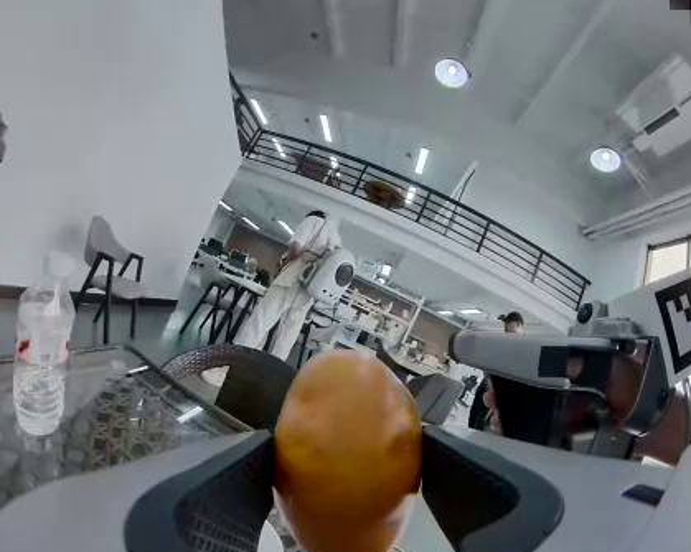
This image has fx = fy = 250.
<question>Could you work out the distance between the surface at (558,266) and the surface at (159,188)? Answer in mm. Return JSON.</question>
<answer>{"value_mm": 6548}</answer>
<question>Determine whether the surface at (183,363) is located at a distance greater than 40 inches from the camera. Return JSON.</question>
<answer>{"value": false}</answer>
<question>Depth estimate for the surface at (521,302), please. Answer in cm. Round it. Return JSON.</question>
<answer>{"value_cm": 397}</answer>
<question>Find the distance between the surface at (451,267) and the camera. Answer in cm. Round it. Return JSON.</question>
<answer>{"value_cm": 416}</answer>
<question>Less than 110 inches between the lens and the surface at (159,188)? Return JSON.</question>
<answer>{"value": true}</answer>
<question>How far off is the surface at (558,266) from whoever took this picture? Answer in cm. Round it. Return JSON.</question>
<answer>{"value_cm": 431}</answer>
